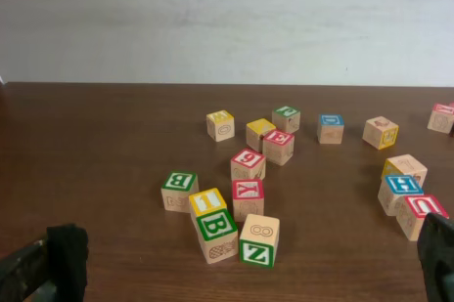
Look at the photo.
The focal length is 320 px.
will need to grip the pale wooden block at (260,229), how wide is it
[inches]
1.2 inches
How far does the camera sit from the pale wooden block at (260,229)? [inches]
10.8 inches
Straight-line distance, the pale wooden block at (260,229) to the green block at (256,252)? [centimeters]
1.9 centimeters
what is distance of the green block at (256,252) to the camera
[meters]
0.269 meters
